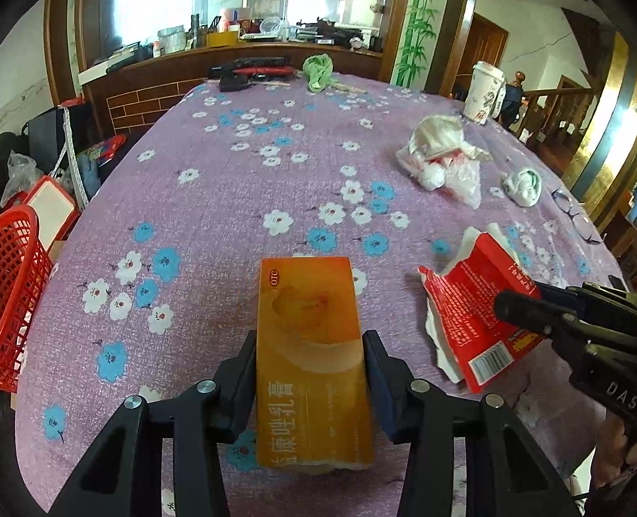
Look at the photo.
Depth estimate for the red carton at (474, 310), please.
0.141 m
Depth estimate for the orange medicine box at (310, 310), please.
0.113 m
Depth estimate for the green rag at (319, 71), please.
0.467 m
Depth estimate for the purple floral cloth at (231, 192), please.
0.211 m
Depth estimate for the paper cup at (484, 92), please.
0.459 m
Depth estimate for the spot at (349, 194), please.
0.227 m
